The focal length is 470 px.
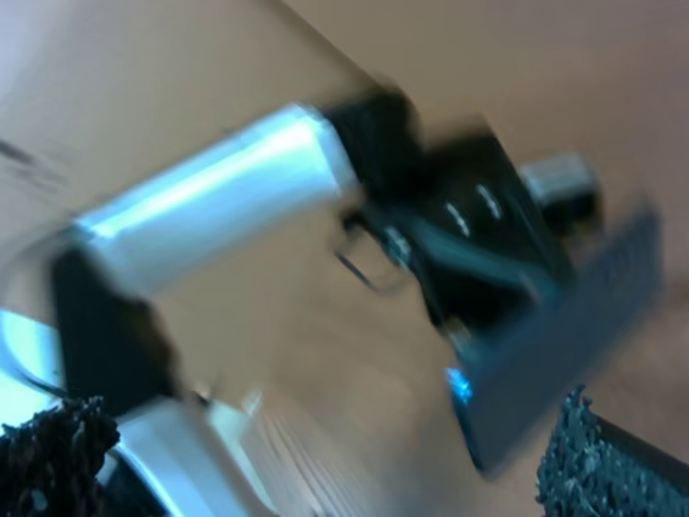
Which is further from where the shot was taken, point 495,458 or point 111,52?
point 111,52

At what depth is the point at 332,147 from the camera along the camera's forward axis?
31.7cm

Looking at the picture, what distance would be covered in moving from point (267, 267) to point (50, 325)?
0.722m

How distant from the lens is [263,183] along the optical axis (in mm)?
314

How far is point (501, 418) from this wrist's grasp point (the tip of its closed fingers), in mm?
154

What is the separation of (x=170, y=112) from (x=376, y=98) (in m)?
0.703

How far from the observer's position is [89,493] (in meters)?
0.089

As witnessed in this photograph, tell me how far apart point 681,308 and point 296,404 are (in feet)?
1.969

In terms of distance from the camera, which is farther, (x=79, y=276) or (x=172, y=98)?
(x=172, y=98)

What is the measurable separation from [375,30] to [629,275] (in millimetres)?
755

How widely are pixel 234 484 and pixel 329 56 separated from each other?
0.907 metres

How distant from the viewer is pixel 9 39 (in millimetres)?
769

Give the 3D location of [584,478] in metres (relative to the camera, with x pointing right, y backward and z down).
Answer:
(0.043, -0.084, 0.040)

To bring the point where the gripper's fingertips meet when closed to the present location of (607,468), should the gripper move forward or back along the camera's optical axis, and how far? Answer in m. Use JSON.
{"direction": "back", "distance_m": 0.017}

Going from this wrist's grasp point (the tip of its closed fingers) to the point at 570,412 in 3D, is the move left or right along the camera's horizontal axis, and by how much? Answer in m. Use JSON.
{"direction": "right", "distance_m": 0.046}

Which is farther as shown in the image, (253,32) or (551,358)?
(253,32)

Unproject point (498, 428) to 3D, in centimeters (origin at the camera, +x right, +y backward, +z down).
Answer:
(7.3, -22.2, 8.0)

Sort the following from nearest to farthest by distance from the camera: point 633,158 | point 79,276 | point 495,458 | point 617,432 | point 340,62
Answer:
point 617,432 < point 495,458 < point 79,276 < point 633,158 < point 340,62

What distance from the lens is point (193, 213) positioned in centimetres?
30.6

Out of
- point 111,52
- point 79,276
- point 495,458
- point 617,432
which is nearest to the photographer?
point 617,432

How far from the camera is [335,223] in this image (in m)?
1.059

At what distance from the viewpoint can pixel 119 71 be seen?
84.8 centimetres

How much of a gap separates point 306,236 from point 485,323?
2.467 ft

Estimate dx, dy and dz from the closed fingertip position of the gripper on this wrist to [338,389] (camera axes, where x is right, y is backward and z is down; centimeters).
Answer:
(-0.7, -63.4, 17.1)

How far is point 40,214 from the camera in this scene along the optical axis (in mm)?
811

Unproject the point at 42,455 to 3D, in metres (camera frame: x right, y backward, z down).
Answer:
(-0.050, -0.074, 0.032)

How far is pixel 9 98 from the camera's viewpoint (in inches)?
30.45
